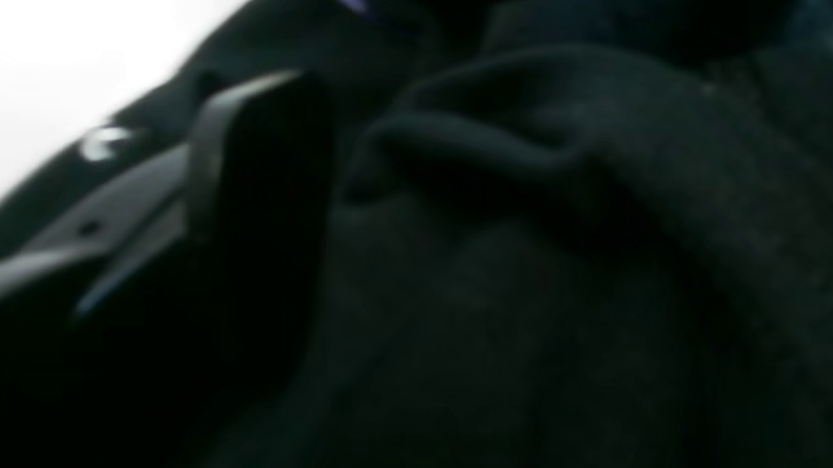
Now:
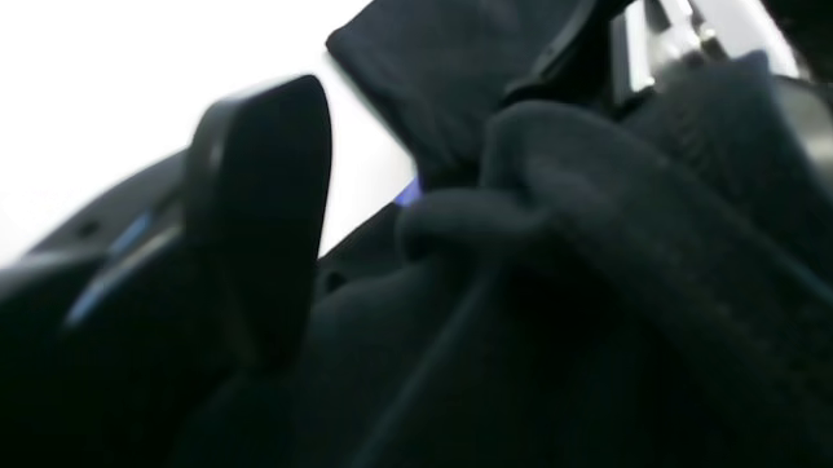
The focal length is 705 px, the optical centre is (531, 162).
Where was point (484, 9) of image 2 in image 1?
out of view
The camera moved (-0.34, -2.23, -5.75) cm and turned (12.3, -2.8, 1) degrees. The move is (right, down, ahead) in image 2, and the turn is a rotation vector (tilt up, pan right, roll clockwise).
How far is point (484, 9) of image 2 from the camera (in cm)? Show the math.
In image 1: out of view, so can't triangulate
Estimated depth ≈ 25.5 cm
